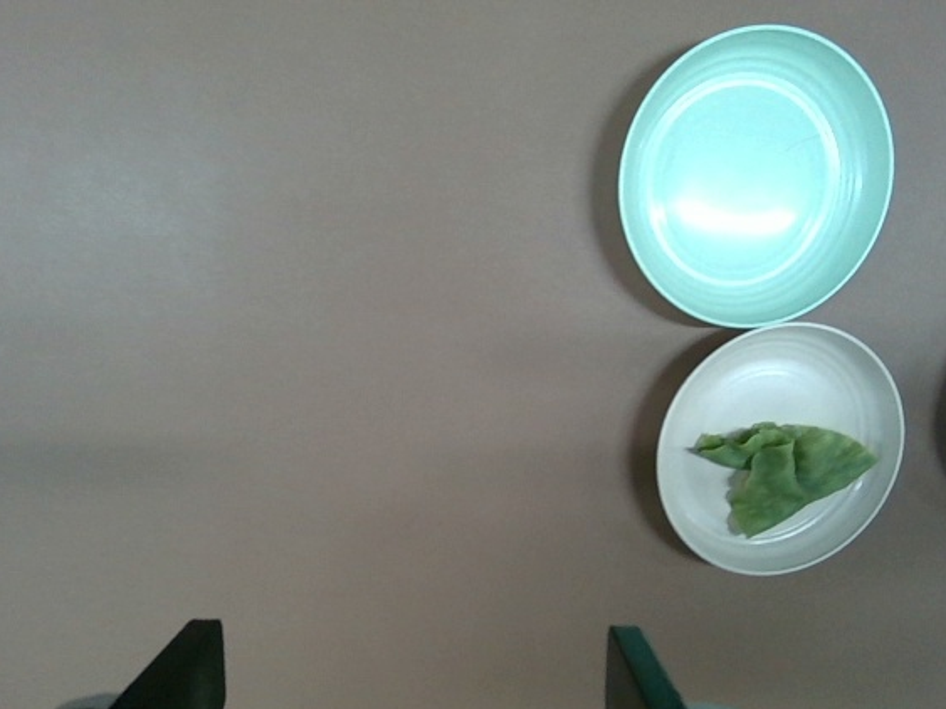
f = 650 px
Prompt: Would shoving the lettuce at (780,471) rightward bring it closer to the middle of the picture?
Response: no

Prompt: To tow the beige plate at (788,362) closer to the centre of the photo, which side of it should the rope be tied to, right or left?
Response: left

Prompt: For the slowest grab of the lettuce at (780,471), should the gripper parked at the right or left edge of the picture be used?
Response: left

